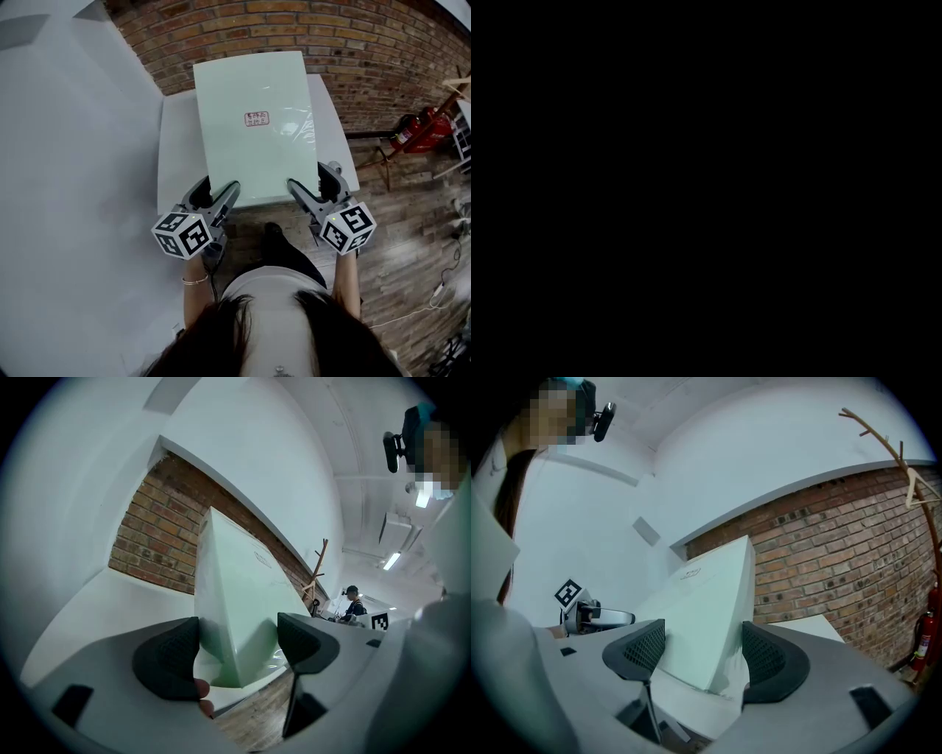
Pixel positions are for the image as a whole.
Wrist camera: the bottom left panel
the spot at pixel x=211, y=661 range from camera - 62mm
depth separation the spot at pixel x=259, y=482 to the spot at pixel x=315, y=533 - 562mm
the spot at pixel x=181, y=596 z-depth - 596mm
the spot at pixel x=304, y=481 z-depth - 790mm
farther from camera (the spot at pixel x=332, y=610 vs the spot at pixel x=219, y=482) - the spot at pixel x=332, y=610
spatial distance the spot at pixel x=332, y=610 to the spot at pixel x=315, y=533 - 4803mm
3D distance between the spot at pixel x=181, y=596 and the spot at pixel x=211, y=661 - 624mm
